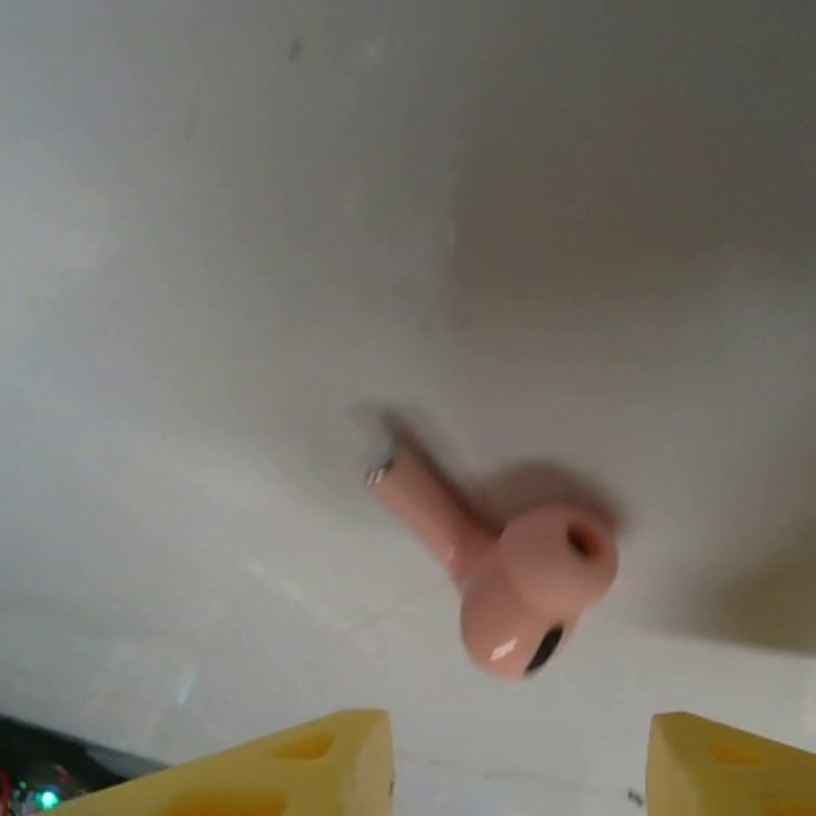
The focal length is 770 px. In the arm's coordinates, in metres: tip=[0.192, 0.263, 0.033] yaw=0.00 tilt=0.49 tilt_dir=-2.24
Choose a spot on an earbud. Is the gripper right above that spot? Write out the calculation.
Earbud: pixel (528, 577)
Going straight down, the gripper lands at: (565, 616)
Offset right in the image ≈ -0.003 m
Offset up in the image ≈ 0.023 m
Image right, in the arm's axes = (cos(yaw), sin(yaw)) = (cos(0.00), sin(0.00)) = (1.000, 0.000)
Image up, in the arm's axes = (-sin(yaw), cos(yaw)) = (0.000, 1.000)
Move = offset right · image right + offset up · image up = -0.003 · (1.000, 0.000) + 0.023 · (0.000, 1.000) = (-0.003, 0.023) m
New position = tip + move = (0.192, 0.263) + (-0.003, 0.023) = (0.189, 0.286) m
Length of the move = √((-0.003)² + 0.023²) = 0.023 m
Lined up (within 0.02 m)? 0.023 ≥ 0.02, so no
